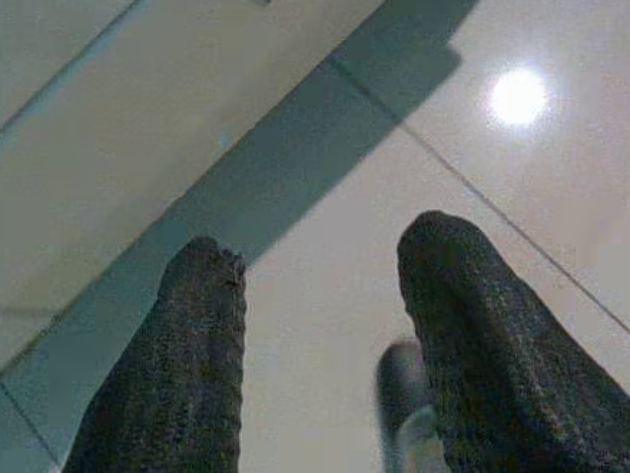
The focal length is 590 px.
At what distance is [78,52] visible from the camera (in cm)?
30.2

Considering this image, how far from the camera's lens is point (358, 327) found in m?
0.66

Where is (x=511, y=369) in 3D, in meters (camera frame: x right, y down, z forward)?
(0.022, 0.015, 0.067)

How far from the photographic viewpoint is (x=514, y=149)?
679 mm

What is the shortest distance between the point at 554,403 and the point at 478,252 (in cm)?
2.6

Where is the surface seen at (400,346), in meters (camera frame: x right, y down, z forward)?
(0.094, 0.121, 0.651)

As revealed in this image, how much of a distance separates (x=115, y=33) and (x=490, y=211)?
18.93 inches

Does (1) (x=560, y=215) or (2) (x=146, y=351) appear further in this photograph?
(1) (x=560, y=215)

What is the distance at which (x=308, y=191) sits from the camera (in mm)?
696

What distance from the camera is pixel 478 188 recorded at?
676 millimetres

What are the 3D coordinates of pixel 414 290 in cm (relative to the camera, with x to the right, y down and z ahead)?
(1.6, 0.9, 9.7)

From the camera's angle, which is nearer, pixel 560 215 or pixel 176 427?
pixel 176 427

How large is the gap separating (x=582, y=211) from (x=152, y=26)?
20.52 inches

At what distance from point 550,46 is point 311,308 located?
0.42 meters

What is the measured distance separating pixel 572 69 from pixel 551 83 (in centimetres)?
2.9

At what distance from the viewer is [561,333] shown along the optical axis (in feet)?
0.24

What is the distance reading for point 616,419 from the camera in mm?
63

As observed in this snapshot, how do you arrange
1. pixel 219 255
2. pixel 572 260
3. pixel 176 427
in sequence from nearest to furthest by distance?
pixel 176 427 < pixel 219 255 < pixel 572 260

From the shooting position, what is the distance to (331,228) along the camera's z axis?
2.252 feet

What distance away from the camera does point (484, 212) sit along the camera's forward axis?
67.0cm

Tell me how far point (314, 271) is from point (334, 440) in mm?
187

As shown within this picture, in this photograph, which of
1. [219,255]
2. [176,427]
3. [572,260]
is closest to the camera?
[176,427]

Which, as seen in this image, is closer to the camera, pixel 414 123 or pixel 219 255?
pixel 219 255
